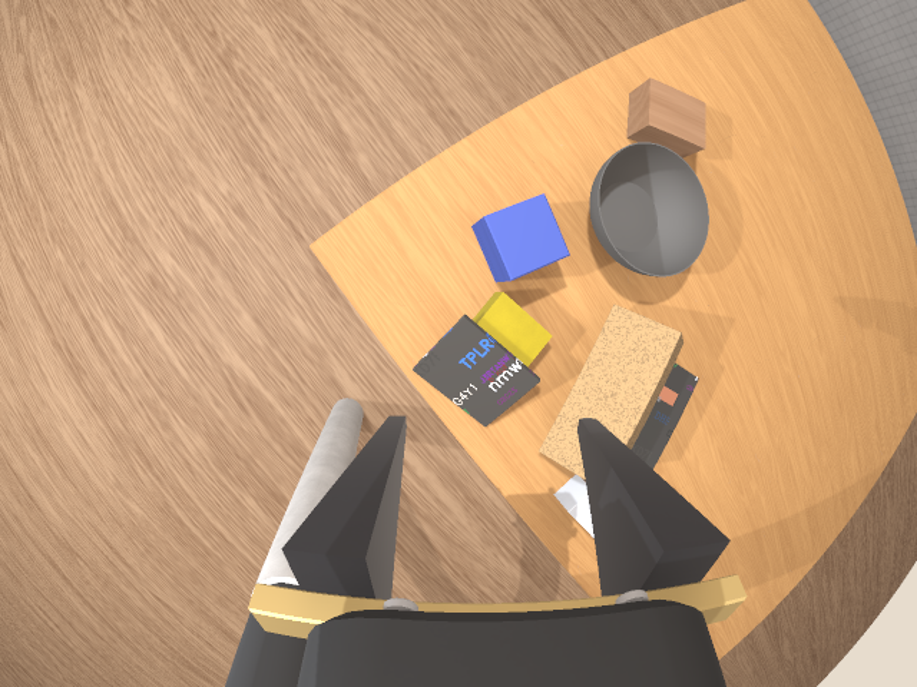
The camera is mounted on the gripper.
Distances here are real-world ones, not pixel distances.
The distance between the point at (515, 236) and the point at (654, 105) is 21.7 centimetres.
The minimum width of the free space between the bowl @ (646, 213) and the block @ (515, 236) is 3.9 centimetres.
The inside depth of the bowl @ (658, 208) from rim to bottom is 5.5 centimetres.
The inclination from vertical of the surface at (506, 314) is 90°.
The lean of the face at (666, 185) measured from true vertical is 33°.
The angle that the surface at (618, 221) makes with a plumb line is 90°.
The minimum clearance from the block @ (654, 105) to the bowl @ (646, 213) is 2.5 centimetres.
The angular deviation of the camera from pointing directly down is 11°.
